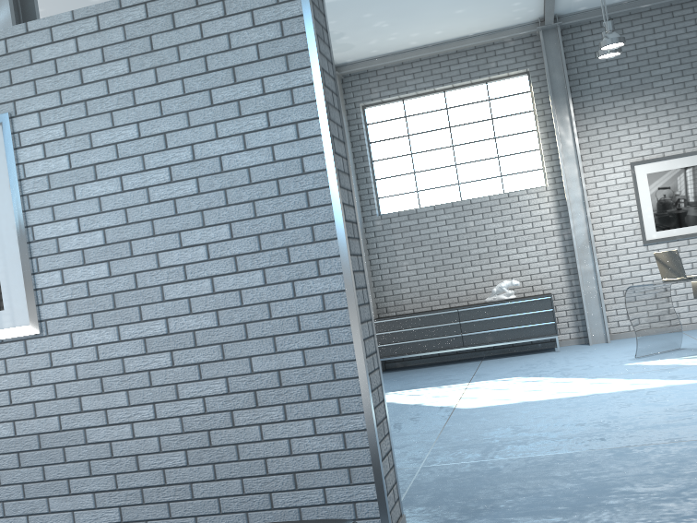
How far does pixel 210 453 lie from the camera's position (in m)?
3.48

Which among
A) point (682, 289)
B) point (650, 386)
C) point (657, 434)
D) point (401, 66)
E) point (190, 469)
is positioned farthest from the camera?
point (401, 66)

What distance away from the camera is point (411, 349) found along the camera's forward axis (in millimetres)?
10123

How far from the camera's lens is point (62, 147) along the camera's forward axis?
364cm

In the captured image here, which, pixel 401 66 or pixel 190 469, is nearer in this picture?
pixel 190 469

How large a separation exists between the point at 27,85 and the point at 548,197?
7674mm

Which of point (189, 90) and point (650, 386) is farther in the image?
point (650, 386)

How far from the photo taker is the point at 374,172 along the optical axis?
10.9 metres

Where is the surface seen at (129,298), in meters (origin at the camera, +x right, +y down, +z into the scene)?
(-0.96, 0.16, 3.57)

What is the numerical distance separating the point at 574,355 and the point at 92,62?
270 inches

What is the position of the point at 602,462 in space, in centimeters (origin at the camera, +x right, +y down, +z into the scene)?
(132, 105, 426)

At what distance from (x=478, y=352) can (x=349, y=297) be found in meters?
7.37

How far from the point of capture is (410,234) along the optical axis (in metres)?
10.7

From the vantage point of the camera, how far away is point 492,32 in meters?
10.2

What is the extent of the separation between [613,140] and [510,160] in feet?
4.18

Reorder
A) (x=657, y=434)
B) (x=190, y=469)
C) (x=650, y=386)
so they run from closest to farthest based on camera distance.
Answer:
(x=190, y=469) < (x=657, y=434) < (x=650, y=386)

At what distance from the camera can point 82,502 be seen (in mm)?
3620

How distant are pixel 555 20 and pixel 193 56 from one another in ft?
24.8

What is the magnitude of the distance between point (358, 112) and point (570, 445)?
22.6ft

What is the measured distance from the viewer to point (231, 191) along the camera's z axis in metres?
3.46

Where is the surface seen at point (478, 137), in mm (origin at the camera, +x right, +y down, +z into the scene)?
(1691, -1601, 10654)

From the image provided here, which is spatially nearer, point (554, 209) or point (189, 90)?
point (189, 90)

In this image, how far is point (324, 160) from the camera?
11.1 ft
